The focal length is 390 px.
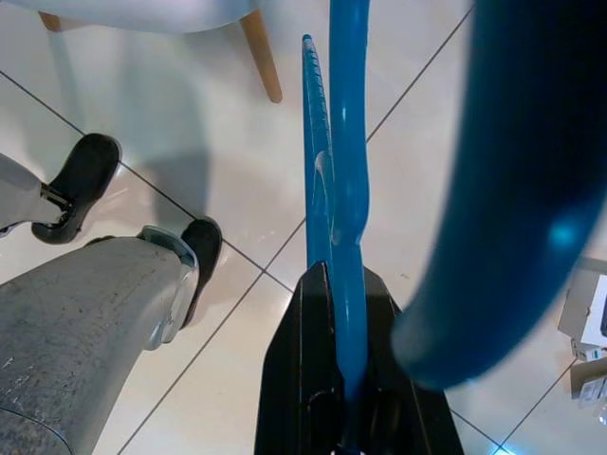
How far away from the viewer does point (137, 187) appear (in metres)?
0.638

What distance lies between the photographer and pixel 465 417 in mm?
700

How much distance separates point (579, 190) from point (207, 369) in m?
0.702

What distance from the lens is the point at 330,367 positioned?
0.213ft

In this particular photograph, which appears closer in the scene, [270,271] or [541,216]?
[541,216]

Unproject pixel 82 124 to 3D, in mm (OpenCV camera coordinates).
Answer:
(-355, -152, 620)

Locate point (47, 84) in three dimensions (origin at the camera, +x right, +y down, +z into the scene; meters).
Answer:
(-0.404, -0.213, 0.613)

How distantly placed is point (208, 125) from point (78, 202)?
0.240 meters

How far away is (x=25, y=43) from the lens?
0.604 metres

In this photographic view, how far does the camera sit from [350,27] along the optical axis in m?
0.067

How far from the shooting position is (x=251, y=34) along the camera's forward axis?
17.80 inches

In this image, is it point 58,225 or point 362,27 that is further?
point 58,225

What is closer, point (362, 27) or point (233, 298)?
point (362, 27)

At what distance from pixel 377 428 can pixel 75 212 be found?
666mm

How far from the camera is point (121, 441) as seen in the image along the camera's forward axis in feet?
2.172

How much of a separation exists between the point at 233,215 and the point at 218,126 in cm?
15.0

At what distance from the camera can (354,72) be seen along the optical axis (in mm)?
67
